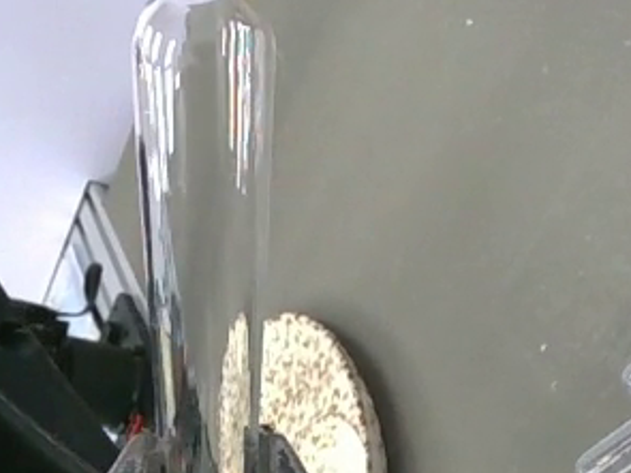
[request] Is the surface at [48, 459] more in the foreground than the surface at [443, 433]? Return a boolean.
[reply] True
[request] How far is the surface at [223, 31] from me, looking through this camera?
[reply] 92 mm
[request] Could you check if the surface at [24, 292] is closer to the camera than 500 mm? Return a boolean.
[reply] False
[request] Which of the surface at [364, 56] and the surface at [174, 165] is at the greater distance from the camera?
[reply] The surface at [364, 56]
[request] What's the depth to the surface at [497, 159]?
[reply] 376 mm
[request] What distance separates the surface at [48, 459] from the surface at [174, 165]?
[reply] 95 mm
